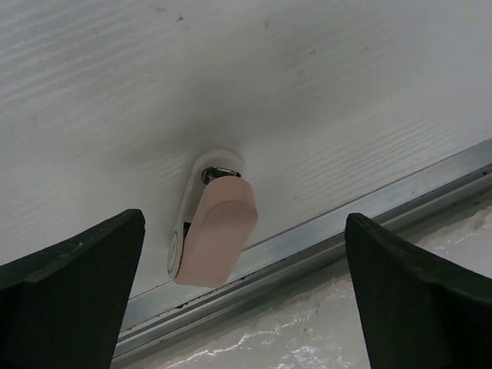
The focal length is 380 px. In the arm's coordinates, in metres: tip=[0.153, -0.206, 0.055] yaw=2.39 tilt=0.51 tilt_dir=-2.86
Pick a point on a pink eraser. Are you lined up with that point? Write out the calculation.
Pink eraser: pixel (214, 235)
Where the gripper would land: (242, 218)
Gap right in the picture ≈ -0.012 m
Gap up in the picture ≈ -0.008 m
Picture right, in the arm's axes = (cos(yaw), sin(yaw)) = (cos(2.39), sin(2.39)) = (-0.731, 0.683)
Picture up, in the arm's axes = (-sin(yaw), cos(yaw)) = (-0.683, -0.731)
Move = gap right · picture right + gap up · picture up = -0.012 · (-0.731, 0.683) + (-0.008) · (-0.683, -0.731) = (0.014, -0.002) m
Target = tip + move = (0.153, -0.206) + (0.014, -0.002) = (0.167, -0.208) m
Distance to move = √(0.014² + (-0.002)²) = 0.014 m
Lined up (within 0.02 m)? 0.014 < 0.02, so yes
